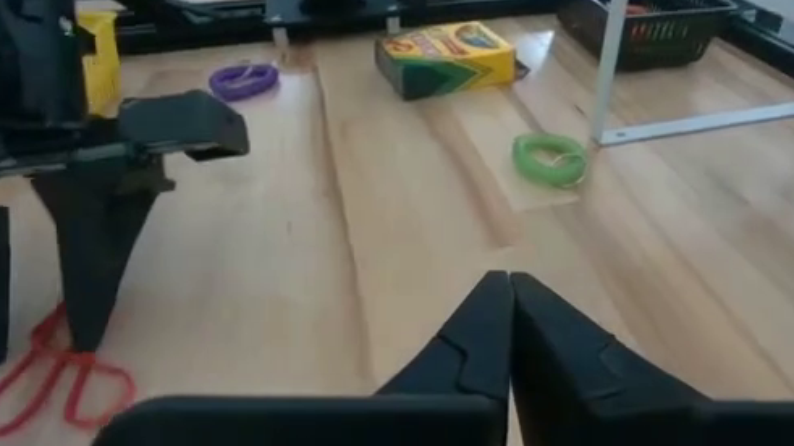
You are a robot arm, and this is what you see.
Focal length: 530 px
Based on the photo, the length of the box at (440, 60) is estimated at 107 mm.
The photo places the box at (440, 60) at a depth of 399 mm.
